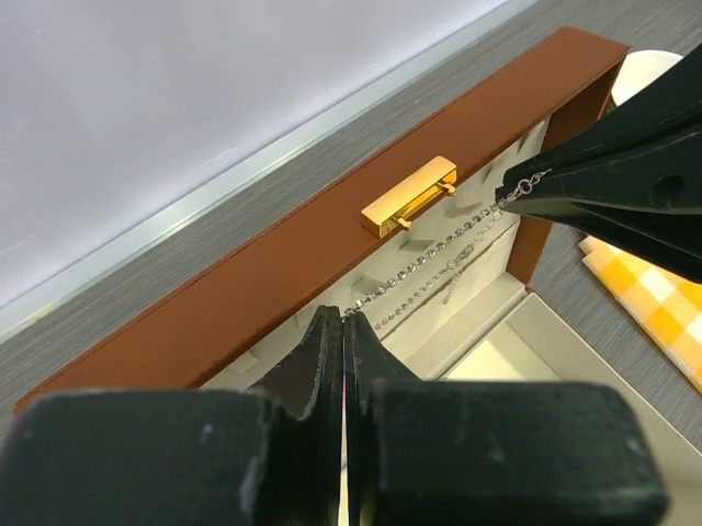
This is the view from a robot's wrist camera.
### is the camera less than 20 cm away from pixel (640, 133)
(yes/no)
Yes

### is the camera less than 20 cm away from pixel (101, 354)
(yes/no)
Yes

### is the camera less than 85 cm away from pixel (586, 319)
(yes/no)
Yes

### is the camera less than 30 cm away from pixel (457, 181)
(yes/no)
Yes

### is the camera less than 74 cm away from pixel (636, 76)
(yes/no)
Yes

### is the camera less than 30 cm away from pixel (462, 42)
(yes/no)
No

